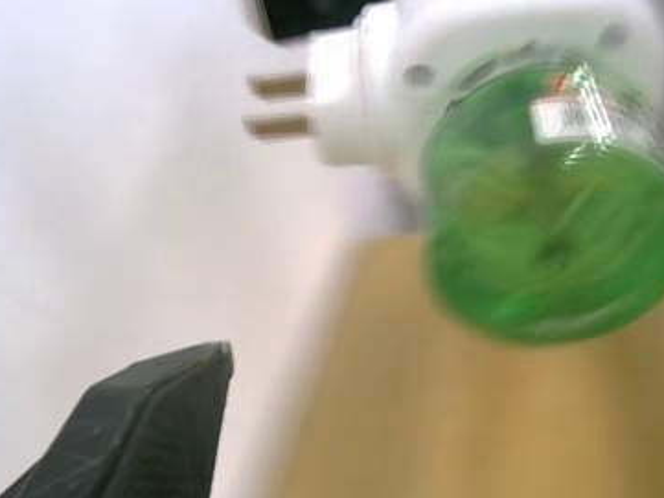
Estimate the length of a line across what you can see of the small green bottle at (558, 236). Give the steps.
Real size ≈ 5.2 cm
Edge pixels: (551, 66), (563, 341)
Size in the image = √((563 − 551)² + (341 − 66)²) = 275 px
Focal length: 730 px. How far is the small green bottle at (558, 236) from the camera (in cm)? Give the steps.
Depth = focal length × real size ÷ size in the image = 730 × 5.2 ÷ 275 = 13.8 cm
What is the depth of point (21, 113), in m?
0.27
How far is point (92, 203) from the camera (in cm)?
30.6
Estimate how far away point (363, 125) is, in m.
0.16
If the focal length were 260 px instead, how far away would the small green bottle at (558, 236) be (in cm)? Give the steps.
Depth = focal length × real size ÷ size in the image = 260 × 5.2 ÷ 275 = 4.9 cm
